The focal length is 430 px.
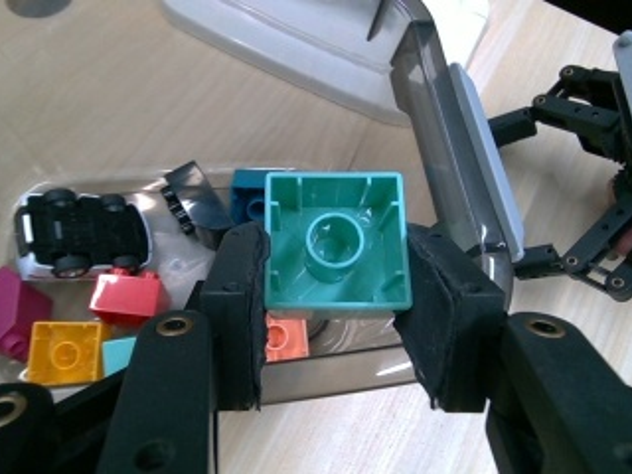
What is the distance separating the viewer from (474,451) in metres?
0.233

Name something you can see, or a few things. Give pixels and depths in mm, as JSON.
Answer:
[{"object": "teal brick", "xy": [334, 241], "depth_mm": 103}]

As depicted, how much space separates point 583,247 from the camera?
230 millimetres

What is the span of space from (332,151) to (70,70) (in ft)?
0.641

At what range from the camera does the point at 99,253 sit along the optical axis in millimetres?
206

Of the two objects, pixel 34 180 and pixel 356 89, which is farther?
pixel 356 89

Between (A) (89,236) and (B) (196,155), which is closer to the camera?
(A) (89,236)

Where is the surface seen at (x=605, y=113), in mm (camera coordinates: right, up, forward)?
(163, 70, 247)

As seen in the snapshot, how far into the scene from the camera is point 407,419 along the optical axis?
0.234 metres

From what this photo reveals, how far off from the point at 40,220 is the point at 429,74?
0.182 metres

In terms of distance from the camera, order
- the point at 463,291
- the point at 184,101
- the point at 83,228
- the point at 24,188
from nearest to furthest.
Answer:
1. the point at 463,291
2. the point at 83,228
3. the point at 24,188
4. the point at 184,101

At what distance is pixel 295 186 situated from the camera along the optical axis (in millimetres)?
100

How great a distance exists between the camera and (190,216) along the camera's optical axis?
0.731 ft

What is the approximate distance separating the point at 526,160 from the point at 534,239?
2.43 inches

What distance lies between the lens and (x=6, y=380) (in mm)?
213

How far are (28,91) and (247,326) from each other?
0.992 ft

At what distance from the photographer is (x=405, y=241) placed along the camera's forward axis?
0.313ft

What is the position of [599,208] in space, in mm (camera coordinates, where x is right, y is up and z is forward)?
(195, 20, 303)
